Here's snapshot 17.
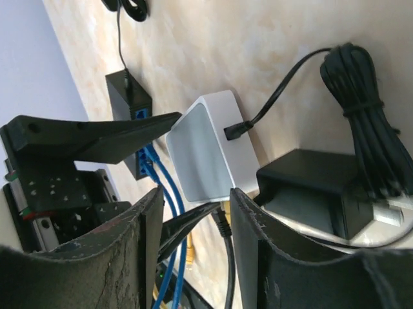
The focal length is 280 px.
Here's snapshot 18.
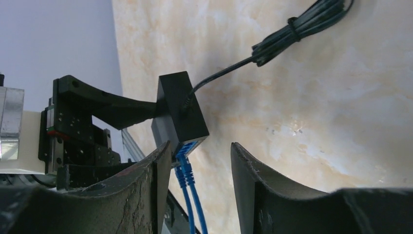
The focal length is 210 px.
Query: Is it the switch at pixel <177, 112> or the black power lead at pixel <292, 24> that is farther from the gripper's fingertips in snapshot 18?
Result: The black power lead
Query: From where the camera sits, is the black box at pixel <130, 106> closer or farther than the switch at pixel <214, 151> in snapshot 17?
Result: Farther
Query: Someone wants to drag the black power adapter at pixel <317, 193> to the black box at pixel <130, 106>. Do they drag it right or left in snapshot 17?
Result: Left
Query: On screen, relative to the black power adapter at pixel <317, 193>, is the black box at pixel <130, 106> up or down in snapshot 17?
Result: Up
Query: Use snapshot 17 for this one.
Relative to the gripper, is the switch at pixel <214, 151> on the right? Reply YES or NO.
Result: YES
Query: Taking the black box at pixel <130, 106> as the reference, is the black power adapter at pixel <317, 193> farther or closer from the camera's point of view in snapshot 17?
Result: Closer
